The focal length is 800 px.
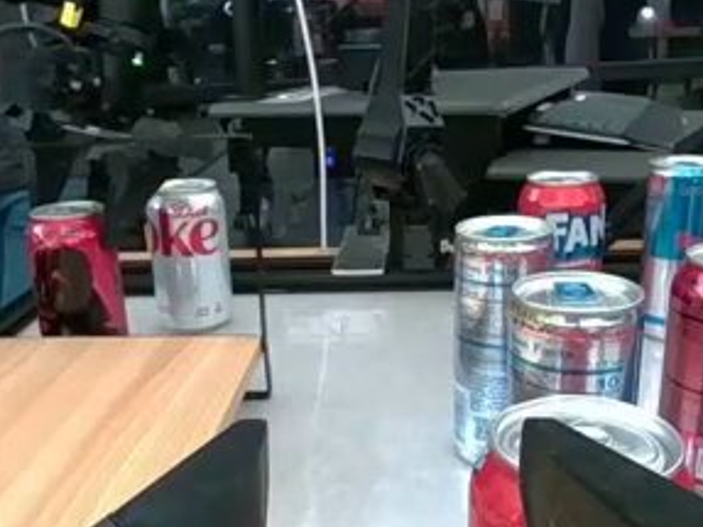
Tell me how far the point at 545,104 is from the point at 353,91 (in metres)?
0.295

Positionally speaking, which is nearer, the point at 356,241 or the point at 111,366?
the point at 111,366

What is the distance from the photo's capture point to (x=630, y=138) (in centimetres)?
111.6

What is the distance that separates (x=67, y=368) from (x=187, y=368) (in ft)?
0.247

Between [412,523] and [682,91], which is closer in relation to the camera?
[412,523]

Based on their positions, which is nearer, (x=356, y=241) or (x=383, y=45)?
(x=383, y=45)

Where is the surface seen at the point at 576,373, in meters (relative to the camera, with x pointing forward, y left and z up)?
(0.304, -0.085, -0.042)

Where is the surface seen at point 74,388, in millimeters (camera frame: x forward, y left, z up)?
(452, 162, -73)

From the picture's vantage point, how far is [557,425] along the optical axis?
0.101m

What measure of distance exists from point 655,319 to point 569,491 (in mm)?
571

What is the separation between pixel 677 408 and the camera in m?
0.411

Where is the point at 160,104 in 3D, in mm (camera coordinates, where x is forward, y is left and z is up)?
(565, 136, 112)

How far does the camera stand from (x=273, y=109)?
118.0 cm

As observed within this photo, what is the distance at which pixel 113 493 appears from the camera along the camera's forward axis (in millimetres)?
345

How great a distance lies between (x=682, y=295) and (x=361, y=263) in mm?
419

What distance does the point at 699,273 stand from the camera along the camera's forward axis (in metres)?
0.391

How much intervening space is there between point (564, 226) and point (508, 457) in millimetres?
424

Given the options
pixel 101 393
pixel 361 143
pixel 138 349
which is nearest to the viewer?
pixel 101 393

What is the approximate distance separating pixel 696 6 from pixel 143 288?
10.579 ft

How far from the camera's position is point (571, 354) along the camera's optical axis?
0.302m

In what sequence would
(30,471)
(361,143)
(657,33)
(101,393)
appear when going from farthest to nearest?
(657,33)
(361,143)
(101,393)
(30,471)

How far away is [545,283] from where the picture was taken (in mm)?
335

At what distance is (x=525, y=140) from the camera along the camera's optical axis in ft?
3.728
